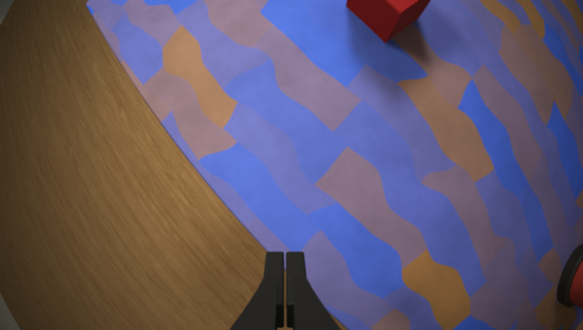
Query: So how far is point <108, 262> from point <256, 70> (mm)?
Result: 1634 millimetres
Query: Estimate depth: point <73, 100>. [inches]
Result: 48.3 inches
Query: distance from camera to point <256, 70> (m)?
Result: 0.206 metres
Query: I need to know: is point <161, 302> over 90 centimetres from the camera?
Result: yep
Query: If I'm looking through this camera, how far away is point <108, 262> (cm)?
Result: 120.2 centimetres
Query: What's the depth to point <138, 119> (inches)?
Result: 46.0 inches
